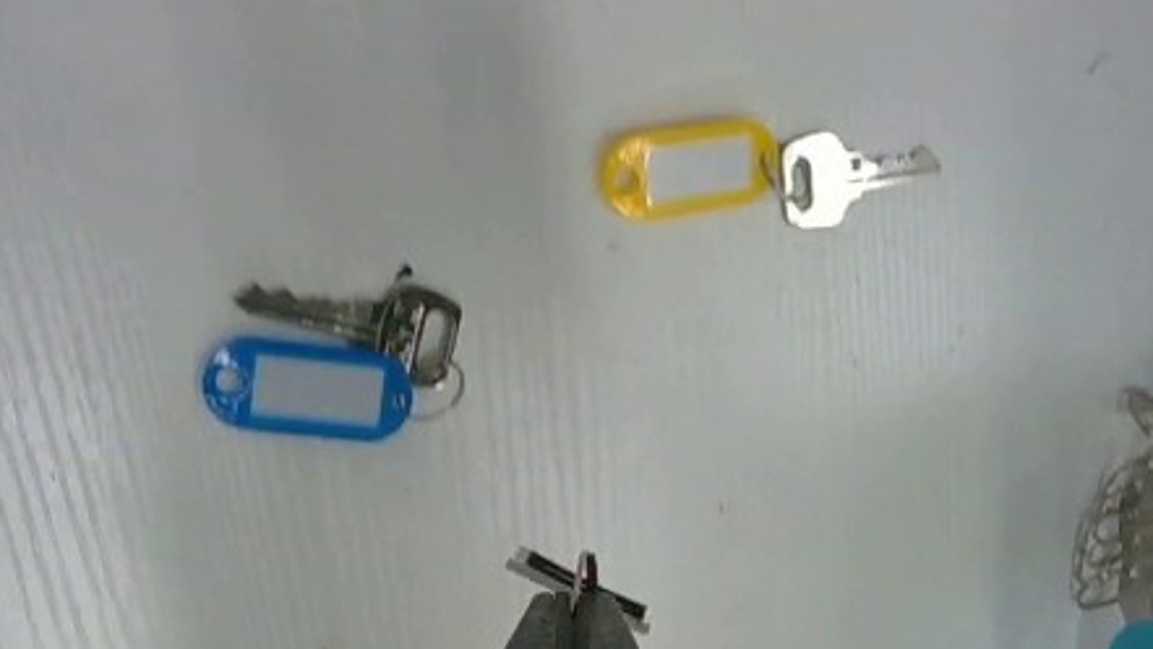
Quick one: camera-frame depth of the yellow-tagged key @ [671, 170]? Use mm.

about 263 mm

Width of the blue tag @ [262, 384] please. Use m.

about 0.021 m

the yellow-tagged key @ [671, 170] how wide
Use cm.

about 2.2 cm

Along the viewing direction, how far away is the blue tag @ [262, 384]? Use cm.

about 23.8 cm

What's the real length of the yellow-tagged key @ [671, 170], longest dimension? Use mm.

about 48 mm

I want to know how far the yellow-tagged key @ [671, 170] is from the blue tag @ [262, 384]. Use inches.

about 4.6 in

